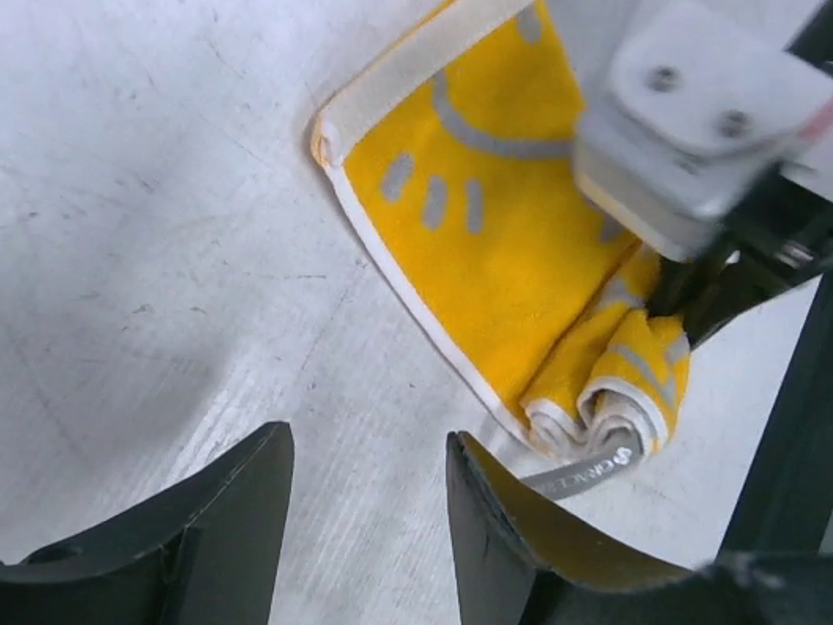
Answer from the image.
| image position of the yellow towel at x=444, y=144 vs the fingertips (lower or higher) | higher |
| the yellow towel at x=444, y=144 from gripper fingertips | 14.5 centimeters |
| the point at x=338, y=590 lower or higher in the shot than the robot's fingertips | lower |
